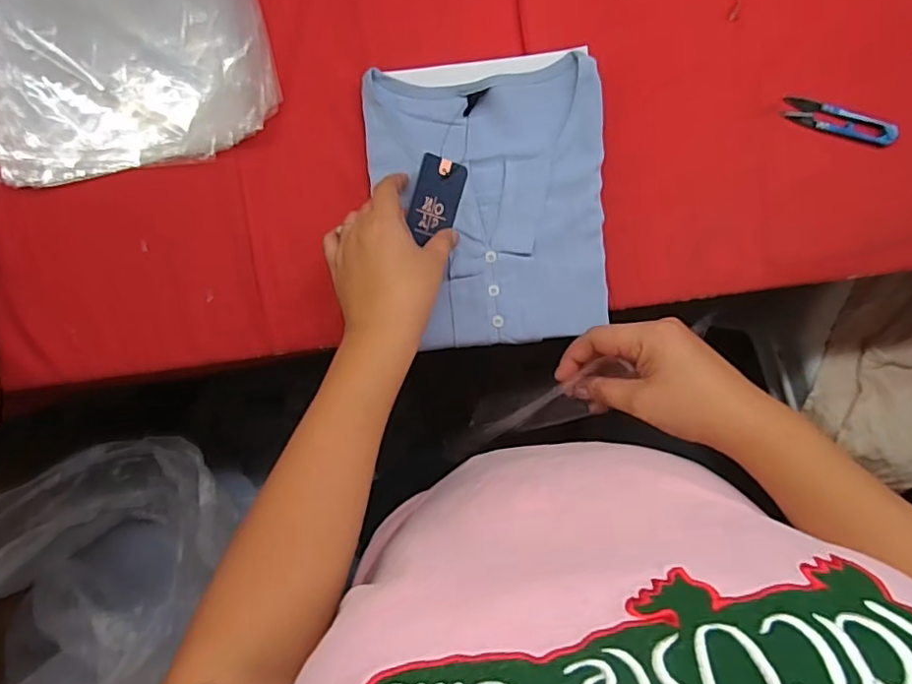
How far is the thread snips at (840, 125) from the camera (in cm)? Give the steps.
Edge pixels: (782, 103), (899, 138)
Physical span ≈ 11.2 cm
Apparent span = √((899 − 782)² + (138 − 103)²) = 122 px
Focal length ≈ 570 px
Depth = focal length × physical span ÷ apparent span = 570 × 11.2 ÷ 122 = 52.3 cm
